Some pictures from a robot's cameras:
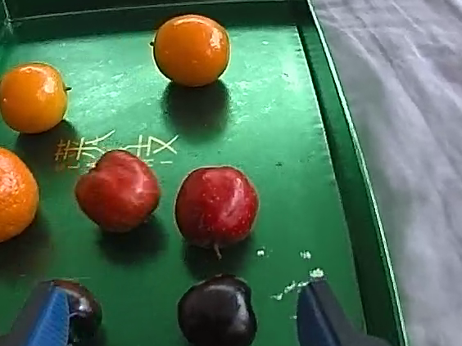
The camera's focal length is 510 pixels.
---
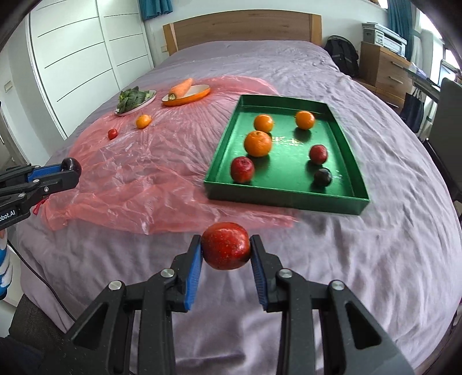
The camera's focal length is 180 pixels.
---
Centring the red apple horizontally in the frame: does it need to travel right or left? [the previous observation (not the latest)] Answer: right
